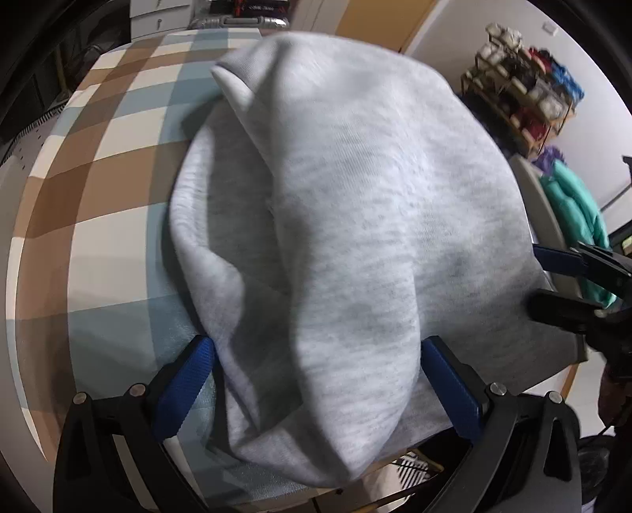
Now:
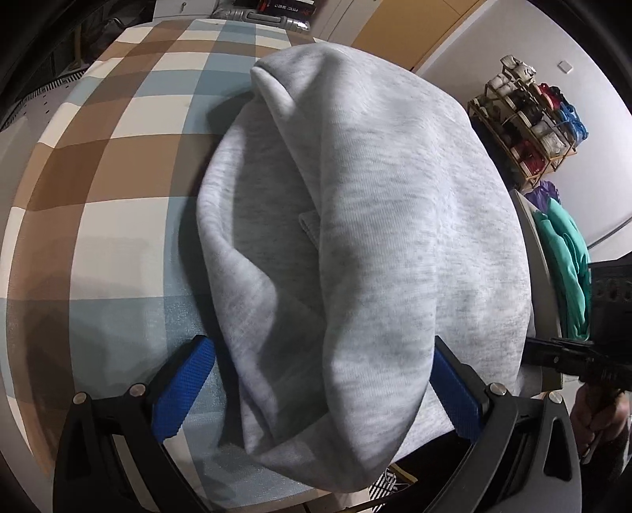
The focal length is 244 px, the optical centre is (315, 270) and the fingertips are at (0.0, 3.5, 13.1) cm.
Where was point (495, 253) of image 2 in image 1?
[489, 209]
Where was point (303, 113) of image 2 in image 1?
[261, 100]
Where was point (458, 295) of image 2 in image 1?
[447, 259]
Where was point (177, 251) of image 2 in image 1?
[161, 255]
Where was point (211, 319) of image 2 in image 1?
[195, 316]
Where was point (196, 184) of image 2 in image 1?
[172, 190]
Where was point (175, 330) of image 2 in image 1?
[164, 330]
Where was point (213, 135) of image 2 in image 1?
[188, 141]
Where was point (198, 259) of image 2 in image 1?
[175, 260]
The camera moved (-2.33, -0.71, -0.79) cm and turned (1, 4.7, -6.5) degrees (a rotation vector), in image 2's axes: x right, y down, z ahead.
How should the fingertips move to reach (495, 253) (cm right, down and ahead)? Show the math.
Same point in image 1: (489, 209)
Lens distortion: too large to triangulate
Estimated depth ≈ 12.5 cm
Right of the camera ≈ 11.5 cm
Down from the camera ≈ -1.1 cm
From the fingertips = (right, down, depth) - fingertips = (11.5, -1.1, 12.5) - (0.0, 3.5, 13.1) = (11.5, -4.6, -0.6) cm
Between the fingers? no
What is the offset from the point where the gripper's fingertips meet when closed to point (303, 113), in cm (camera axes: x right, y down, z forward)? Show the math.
Same point in image 1: (261, 100)
Lens distortion: too large to triangulate
Estimated depth ≈ 11.2 cm
Right of the camera ≈ -0.7 cm
Down from the camera ≈ -8.5 cm
From the fingertips = (right, down, depth) - fingertips = (-0.7, -8.5, 11.2) - (0.0, 3.5, 13.1) = (-0.7, -12.0, -1.9) cm
Between the fingers? no
